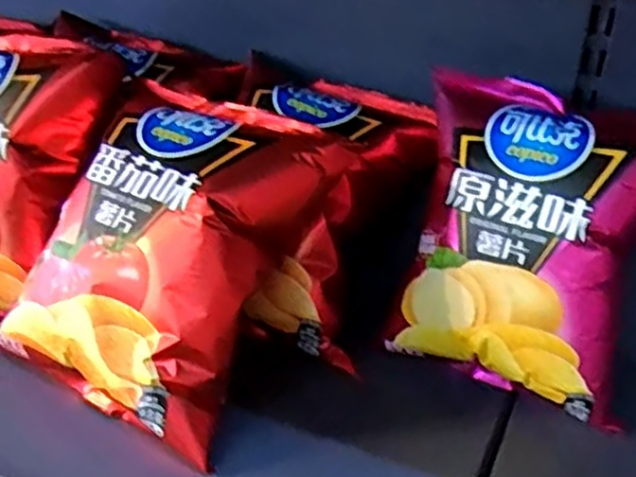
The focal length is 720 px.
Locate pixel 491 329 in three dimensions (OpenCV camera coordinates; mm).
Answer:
(97, 51, 398)

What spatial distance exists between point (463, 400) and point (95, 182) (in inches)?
9.65

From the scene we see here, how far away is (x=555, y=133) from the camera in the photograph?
387 millimetres

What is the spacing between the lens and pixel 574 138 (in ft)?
1.258

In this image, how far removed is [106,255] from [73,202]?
0.049m

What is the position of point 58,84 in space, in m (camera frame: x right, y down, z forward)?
(-0.153, -0.091, 0.427)

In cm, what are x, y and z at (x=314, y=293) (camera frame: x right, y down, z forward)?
(-0.2, 3.3, 43.1)

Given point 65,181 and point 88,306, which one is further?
point 65,181

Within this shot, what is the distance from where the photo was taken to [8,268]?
448 mm

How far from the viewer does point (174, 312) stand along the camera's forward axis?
353 millimetres

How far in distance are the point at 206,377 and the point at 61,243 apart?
0.369 feet

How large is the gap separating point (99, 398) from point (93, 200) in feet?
0.355

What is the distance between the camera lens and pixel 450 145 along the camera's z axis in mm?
413

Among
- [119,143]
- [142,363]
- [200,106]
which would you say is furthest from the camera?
[200,106]

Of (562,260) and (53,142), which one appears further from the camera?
(53,142)

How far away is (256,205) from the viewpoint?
1.202 feet

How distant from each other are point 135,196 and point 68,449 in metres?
0.135

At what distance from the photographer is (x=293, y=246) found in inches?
16.57

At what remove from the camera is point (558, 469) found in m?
0.376

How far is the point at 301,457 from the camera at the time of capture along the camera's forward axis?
14.55 inches

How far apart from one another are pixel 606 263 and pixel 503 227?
0.187ft

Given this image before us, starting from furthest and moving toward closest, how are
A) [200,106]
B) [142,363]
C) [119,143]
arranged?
[200,106], [119,143], [142,363]

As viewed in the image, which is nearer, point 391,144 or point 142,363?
point 142,363
